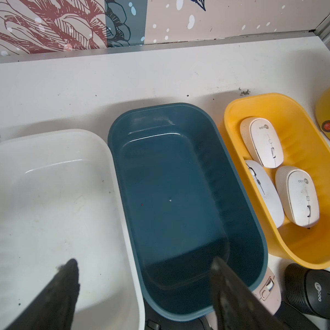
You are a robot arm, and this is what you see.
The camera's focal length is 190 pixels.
**Question:** Find the left/right offset of the blue box seen at <175, 200> relative to the tips of the gripper. In cm, please.
**Answer:** right: 5.1 cm

**Question:** how far till the fingertips are even with the white box seen at <40, 200>
In cm, please.
**Answer:** 15.1 cm

**Question:** Determine the axial distance between the fingertips and the blue box seen at <175, 200>. In cm, please.
**Answer:** 17.4 cm

**Question:** Looking at the image, how far left or right of the fingertips is the white box seen at <40, 200> in cm?
**Answer:** left: 14.7 cm

